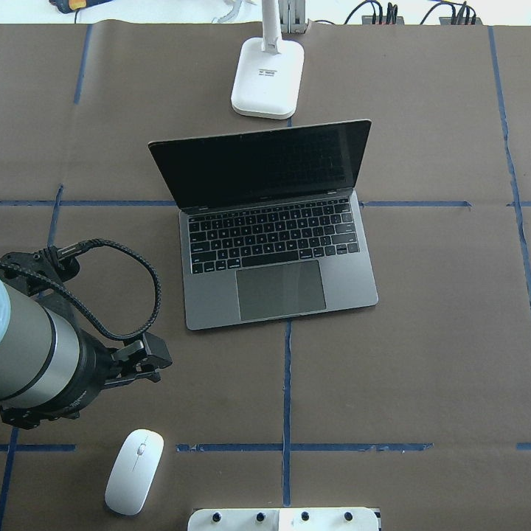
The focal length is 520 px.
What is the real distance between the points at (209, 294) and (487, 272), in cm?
46.0
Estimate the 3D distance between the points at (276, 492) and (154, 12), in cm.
106.4
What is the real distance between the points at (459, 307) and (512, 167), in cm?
29.1
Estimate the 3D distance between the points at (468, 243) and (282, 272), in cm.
32.1
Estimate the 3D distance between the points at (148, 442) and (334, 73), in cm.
73.6
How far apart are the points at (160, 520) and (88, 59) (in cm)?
83.3
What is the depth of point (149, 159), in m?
0.921
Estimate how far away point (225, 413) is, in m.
0.770
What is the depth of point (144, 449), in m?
0.732
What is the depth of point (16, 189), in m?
0.901
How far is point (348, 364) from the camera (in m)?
0.797
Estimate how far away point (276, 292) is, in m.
0.829
